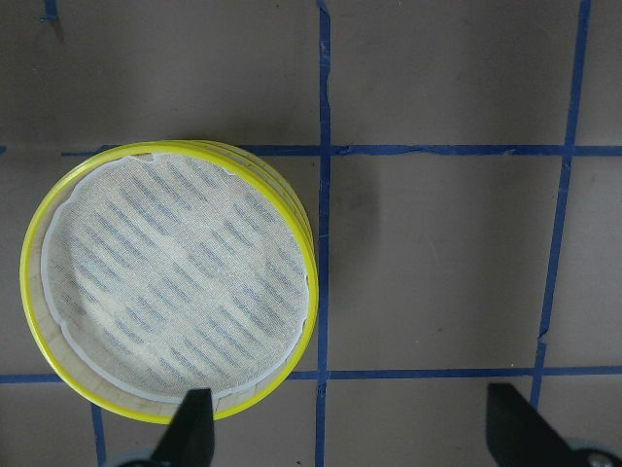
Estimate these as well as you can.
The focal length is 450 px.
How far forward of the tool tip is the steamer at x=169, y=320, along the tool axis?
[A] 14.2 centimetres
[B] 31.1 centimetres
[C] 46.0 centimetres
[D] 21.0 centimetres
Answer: [D]
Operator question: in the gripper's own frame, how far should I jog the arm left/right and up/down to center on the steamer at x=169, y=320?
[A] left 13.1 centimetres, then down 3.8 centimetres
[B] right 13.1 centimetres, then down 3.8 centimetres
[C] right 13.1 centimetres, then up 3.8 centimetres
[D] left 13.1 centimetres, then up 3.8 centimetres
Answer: [A]
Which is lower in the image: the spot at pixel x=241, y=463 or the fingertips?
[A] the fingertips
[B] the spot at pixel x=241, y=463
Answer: [B]
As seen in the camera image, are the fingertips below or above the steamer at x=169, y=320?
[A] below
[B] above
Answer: [A]
